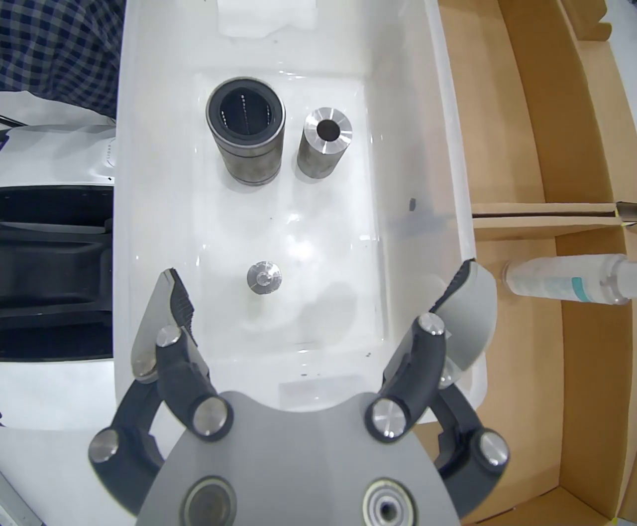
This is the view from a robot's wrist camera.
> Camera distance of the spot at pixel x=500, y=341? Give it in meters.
0.242
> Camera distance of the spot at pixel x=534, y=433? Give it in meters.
0.242
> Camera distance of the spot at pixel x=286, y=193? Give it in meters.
0.226
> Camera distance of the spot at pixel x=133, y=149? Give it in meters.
0.119
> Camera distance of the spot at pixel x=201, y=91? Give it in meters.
0.220
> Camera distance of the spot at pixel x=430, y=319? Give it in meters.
0.085
